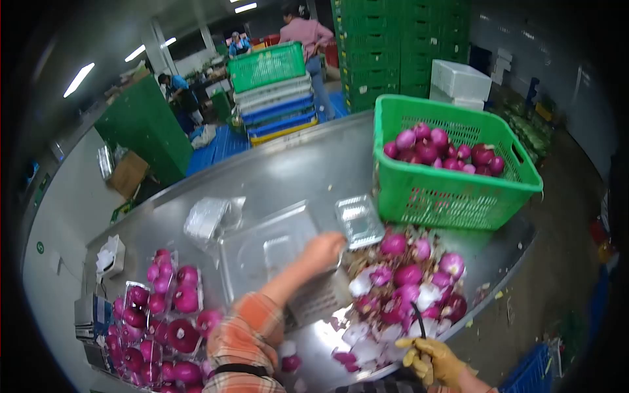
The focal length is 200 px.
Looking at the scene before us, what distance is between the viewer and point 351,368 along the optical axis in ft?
1.295

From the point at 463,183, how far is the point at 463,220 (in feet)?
0.618

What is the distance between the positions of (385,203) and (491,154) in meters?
0.547

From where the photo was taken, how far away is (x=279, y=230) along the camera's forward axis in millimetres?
597

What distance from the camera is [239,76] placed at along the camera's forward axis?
1167 mm

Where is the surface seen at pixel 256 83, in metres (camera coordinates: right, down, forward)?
(-0.444, -0.836, 1.216)

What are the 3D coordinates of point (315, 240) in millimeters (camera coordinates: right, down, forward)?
(-8, 84, 412)

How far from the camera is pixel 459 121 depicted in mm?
662

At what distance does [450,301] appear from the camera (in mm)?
417

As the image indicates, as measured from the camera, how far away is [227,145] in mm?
2355

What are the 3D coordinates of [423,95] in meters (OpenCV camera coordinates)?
(1.311, -1.310, 2.025)

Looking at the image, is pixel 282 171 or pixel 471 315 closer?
pixel 471 315

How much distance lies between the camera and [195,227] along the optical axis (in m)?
0.620

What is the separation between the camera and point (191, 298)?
1.630 ft

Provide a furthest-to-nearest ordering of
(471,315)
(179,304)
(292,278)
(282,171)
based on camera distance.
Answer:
1. (282,171)
2. (179,304)
3. (471,315)
4. (292,278)

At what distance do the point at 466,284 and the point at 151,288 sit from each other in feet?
3.471

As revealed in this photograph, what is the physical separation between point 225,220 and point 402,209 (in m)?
0.623

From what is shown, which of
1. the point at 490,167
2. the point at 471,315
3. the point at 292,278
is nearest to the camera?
the point at 292,278

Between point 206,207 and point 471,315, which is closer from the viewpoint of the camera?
point 471,315

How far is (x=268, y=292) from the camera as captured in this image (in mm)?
327

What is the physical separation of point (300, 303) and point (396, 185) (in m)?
0.410

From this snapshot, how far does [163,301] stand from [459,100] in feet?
8.736

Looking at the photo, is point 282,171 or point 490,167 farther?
point 282,171
